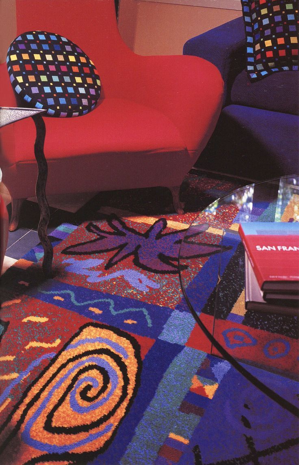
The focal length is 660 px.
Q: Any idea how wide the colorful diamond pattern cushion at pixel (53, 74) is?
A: About 0.40 m.
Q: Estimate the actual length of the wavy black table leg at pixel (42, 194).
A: About 0.54 m.
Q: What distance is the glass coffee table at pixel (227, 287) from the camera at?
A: About 1.84 m.
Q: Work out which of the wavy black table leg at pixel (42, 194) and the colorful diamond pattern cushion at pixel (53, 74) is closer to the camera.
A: The wavy black table leg.
